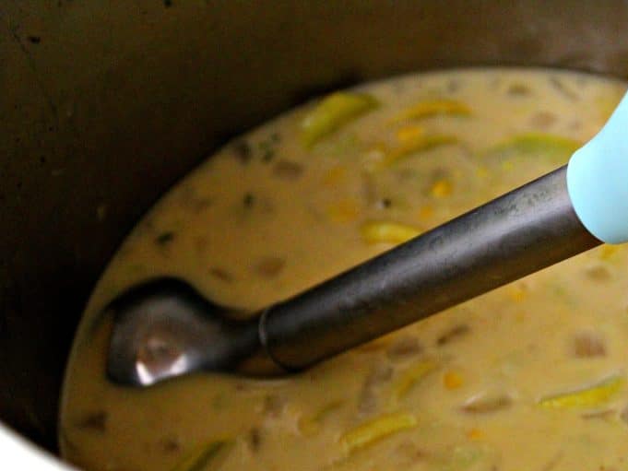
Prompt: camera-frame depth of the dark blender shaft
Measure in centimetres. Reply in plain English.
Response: Close to 49.8 centimetres.

